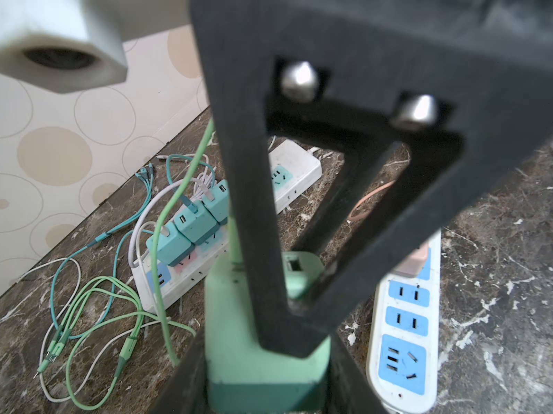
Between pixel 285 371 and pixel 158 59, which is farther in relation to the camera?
pixel 158 59

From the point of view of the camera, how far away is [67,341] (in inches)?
12.58

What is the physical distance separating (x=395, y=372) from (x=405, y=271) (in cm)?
8.0

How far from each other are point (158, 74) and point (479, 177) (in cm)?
58.2

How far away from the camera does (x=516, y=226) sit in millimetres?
264

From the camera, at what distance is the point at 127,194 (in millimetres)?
454

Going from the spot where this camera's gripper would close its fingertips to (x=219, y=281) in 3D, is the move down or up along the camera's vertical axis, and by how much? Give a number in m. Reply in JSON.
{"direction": "up", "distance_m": 0.030}

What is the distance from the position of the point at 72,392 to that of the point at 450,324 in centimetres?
44.5

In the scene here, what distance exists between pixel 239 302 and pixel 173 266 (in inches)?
10.66

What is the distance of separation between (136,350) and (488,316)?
1.293ft

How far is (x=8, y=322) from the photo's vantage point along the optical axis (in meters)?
0.362

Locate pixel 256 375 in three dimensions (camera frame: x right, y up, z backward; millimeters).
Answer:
(-6, -49, -71)

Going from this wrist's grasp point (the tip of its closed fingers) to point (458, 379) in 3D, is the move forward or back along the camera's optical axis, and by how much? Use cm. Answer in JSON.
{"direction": "forward", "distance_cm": 11.8}

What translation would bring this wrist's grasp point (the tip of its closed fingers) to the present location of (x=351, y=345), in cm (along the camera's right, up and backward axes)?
(8.1, -8.2, -14.8)

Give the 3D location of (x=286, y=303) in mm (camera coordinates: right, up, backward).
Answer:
(2, -23, -59)

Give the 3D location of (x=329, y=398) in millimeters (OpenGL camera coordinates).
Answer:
(17, -57, -74)

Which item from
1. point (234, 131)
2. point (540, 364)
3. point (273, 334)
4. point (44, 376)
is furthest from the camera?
point (44, 376)

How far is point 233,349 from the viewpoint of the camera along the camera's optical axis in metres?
0.070

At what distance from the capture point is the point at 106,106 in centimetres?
43.5

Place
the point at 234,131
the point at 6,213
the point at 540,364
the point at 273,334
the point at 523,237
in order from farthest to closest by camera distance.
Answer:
the point at 6,213 → the point at 523,237 → the point at 540,364 → the point at 273,334 → the point at 234,131

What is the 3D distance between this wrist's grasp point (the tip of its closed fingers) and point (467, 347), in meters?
0.231

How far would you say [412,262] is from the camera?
204 millimetres

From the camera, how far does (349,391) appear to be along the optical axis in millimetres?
66

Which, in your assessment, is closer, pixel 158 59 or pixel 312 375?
pixel 312 375

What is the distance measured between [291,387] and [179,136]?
21.11 inches

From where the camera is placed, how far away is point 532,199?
27.3cm
